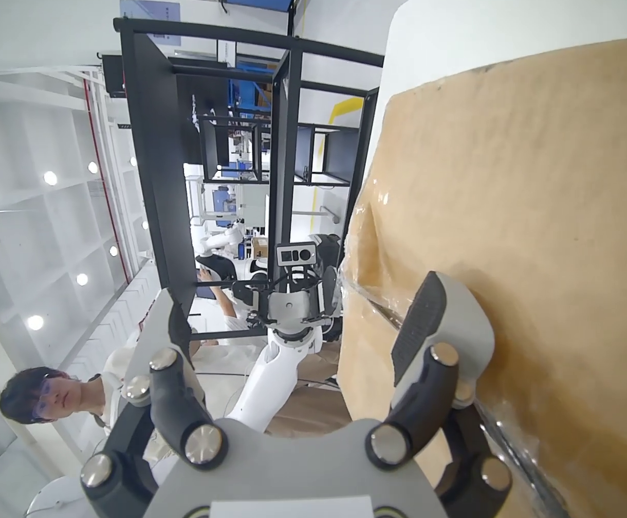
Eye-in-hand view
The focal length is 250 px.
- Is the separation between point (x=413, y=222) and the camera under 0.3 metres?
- Yes.
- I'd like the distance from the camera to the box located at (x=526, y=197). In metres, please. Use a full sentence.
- The box located at (x=526, y=197) is at a depth of 0.077 metres.
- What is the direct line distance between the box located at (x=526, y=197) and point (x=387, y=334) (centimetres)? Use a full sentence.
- The distance separating the box located at (x=526, y=197) and point (x=387, y=334) is roughly 11.1 centimetres.
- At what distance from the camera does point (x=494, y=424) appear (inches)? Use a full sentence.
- Measured from the camera, point (x=494, y=424) is 3.4 inches away.
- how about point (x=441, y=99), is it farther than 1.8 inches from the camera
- Yes.
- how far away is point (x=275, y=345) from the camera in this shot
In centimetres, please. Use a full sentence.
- From where the picture was taken, point (x=275, y=345) is about 44.6 centimetres away.
